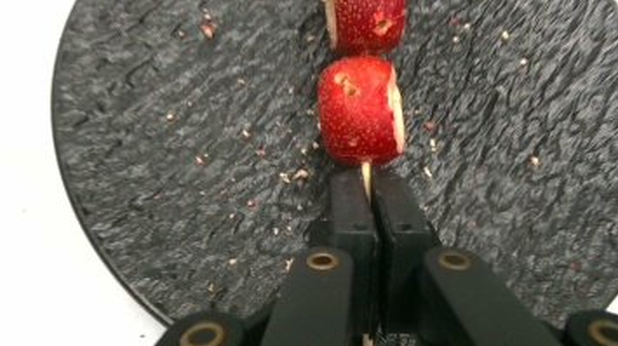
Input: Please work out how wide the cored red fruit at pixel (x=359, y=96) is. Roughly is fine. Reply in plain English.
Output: The estimated width of the cored red fruit at pixel (x=359, y=96) is 2 centimetres.
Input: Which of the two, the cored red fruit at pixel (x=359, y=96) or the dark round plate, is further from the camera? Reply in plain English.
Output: Of the cored red fruit at pixel (x=359, y=96) and the dark round plate, the more remote from the camera is the dark round plate.
